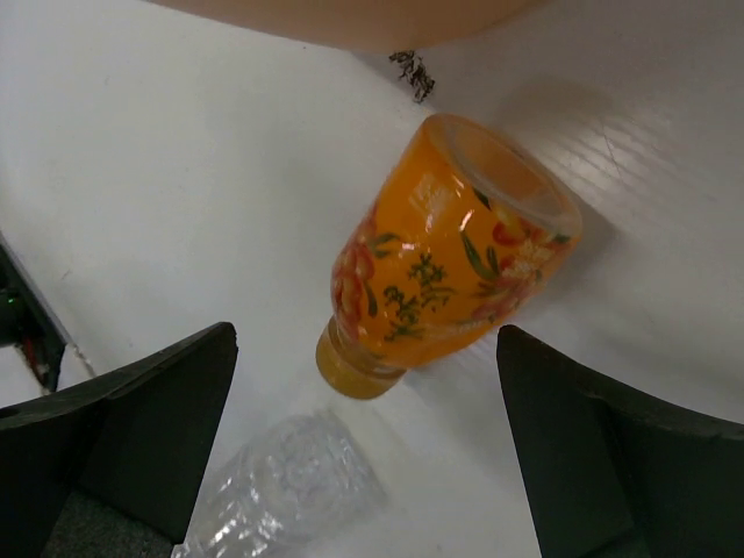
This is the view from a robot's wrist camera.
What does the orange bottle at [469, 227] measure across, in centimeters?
around 6.1 centimeters
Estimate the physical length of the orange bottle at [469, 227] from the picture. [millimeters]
around 119 millimeters
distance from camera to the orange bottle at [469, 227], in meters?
around 0.130 meters
